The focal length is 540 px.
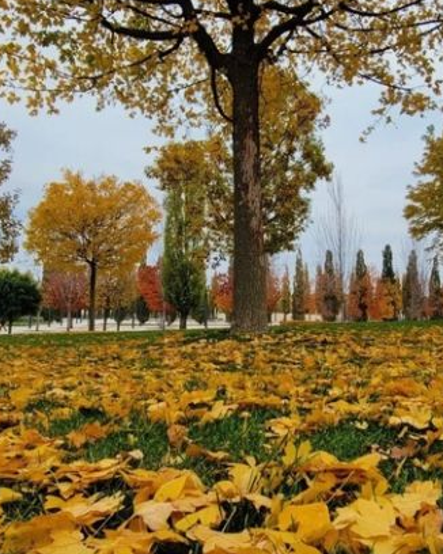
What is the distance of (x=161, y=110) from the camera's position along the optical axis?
9.40 m

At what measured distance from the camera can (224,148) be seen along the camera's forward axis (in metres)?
15.9

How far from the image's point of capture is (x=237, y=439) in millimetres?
1882

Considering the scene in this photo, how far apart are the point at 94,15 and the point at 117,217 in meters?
18.3

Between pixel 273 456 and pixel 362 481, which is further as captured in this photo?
pixel 273 456

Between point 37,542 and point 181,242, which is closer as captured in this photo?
point 37,542

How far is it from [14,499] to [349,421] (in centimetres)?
124

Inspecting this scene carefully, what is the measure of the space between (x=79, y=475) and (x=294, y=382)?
166 cm

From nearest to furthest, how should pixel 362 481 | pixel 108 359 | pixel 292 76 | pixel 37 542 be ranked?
pixel 37 542 < pixel 362 481 < pixel 108 359 < pixel 292 76

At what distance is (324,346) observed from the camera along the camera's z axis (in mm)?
5187

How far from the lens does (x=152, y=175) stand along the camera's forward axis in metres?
17.6

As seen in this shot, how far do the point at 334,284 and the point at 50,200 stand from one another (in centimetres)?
1861

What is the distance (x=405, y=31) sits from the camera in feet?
24.3

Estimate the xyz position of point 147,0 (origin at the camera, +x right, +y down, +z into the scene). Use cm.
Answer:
(-92, -346, 682)

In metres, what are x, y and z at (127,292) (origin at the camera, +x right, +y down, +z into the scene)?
(-7.75, 1.30, 45.15)

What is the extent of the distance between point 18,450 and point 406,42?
7.49m

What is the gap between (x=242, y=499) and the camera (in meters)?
1.22

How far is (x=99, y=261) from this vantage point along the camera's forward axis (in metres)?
24.6

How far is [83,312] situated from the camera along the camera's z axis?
7159 centimetres

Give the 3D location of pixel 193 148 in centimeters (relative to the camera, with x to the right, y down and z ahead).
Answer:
(-80, -376, 1586)

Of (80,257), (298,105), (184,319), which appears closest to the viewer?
(298,105)

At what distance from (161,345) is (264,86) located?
19.1ft
